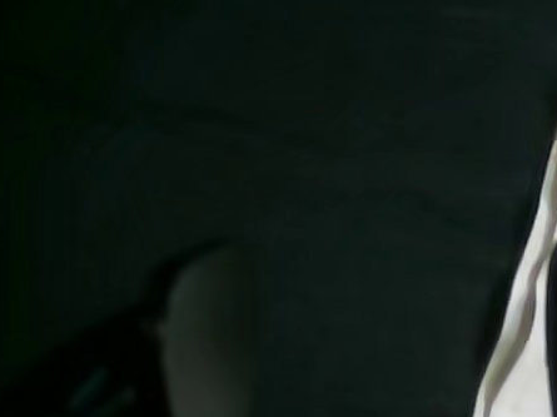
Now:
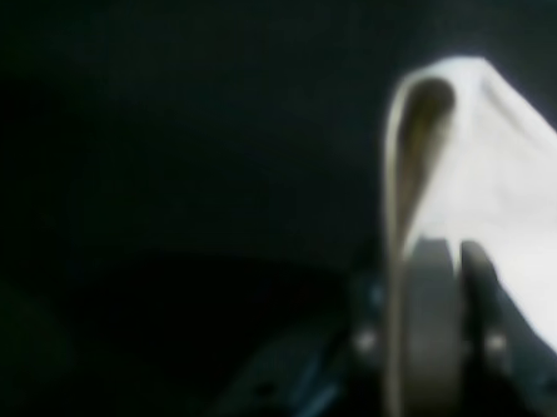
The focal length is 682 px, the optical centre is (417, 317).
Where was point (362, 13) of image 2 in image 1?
out of view
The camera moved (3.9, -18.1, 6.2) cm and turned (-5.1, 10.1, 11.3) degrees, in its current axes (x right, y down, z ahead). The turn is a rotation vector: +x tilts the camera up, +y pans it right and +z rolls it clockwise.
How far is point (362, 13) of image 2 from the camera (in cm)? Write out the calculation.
Match in image 1: out of view, so can't triangulate
Depth by eye ~ 22.6 cm
